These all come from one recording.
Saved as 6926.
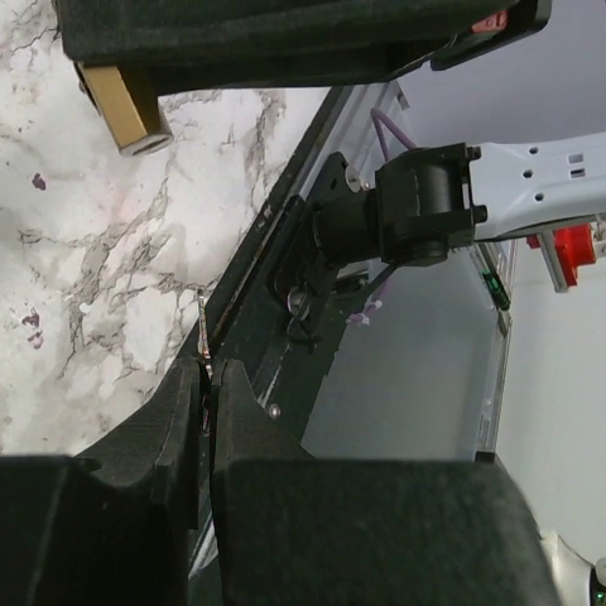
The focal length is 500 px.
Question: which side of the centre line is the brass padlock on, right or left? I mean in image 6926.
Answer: left

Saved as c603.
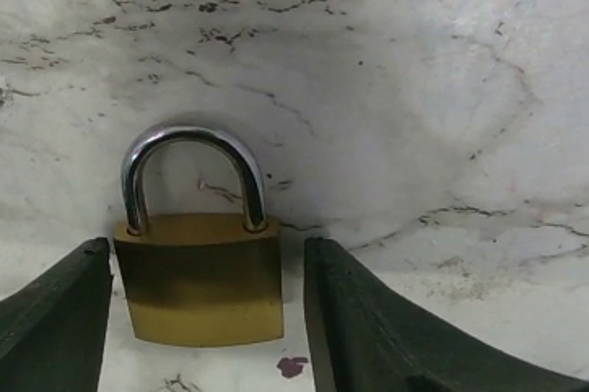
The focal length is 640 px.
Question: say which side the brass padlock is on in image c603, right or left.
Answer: left

